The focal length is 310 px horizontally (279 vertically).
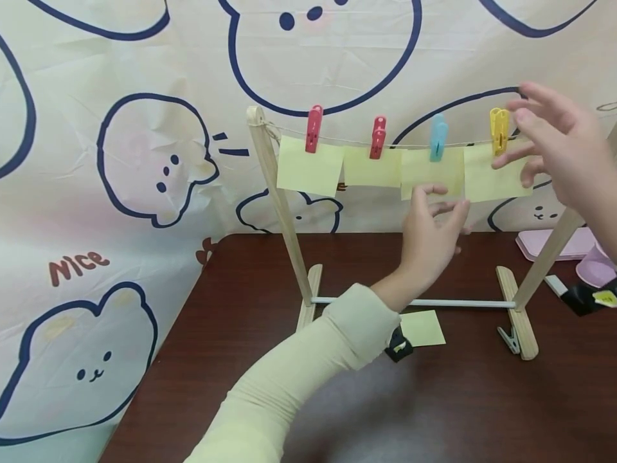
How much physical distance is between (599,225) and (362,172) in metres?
0.247

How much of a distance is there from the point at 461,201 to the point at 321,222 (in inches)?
19.28

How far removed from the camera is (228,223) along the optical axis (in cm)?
82.4

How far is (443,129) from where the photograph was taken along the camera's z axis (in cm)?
30.7

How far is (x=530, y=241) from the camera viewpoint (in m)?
0.659

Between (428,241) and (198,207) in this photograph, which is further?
(198,207)

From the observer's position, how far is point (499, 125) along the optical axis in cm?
30.1

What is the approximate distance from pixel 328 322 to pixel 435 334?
1.167 ft

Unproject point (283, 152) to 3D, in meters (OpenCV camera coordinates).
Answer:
(-0.029, -0.104, 0.370)

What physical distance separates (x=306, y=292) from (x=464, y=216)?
37.1cm

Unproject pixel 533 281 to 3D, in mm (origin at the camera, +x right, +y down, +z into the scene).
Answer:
(390, 97, 489)

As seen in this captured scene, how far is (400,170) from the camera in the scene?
363mm

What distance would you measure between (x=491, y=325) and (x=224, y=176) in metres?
0.647

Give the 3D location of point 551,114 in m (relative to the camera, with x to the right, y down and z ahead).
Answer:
(0.224, -0.121, 0.258)

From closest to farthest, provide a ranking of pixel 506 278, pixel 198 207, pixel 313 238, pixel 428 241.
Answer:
pixel 428 241 → pixel 506 278 → pixel 198 207 → pixel 313 238

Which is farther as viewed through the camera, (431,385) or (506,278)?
(506,278)

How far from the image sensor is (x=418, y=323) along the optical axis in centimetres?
58.0

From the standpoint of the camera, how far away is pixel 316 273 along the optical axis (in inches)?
28.05

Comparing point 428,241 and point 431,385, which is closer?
point 428,241

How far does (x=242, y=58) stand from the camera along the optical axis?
18.90 inches

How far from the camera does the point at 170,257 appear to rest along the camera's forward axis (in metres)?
0.658

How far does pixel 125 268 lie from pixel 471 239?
766mm

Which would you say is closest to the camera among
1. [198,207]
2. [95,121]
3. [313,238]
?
[95,121]
